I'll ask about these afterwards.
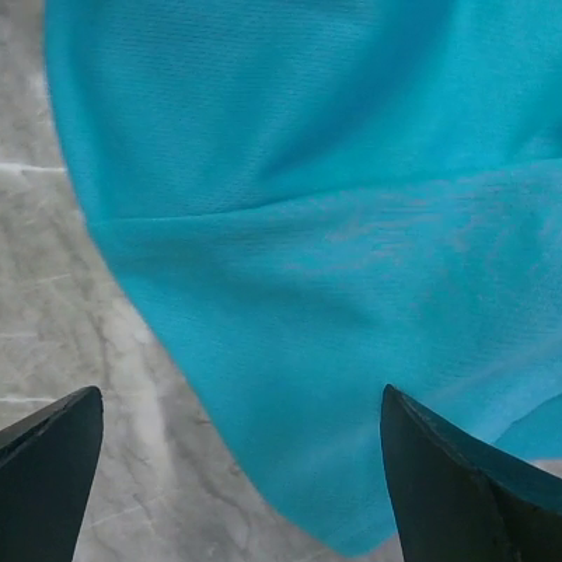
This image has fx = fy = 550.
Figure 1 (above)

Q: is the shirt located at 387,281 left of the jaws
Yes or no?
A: no
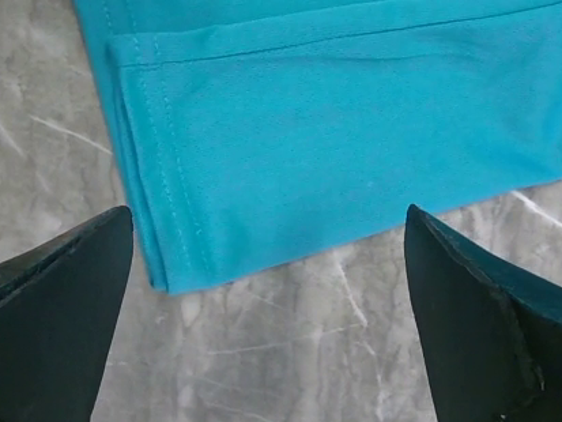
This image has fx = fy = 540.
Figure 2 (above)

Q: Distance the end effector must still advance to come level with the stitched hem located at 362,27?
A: 9.1 centimeters
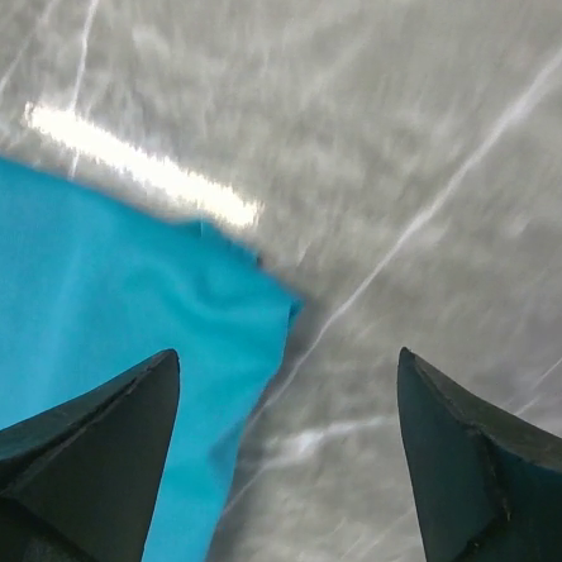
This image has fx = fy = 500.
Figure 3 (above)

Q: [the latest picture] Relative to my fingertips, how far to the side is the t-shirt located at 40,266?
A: left 12.2 centimeters
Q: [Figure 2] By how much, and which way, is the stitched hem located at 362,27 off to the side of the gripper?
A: right 3.5 centimeters
